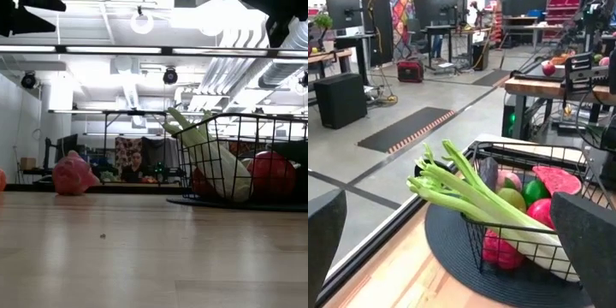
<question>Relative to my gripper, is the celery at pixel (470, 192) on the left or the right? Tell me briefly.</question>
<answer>right</answer>
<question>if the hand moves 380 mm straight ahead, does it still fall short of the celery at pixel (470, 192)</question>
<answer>no</answer>
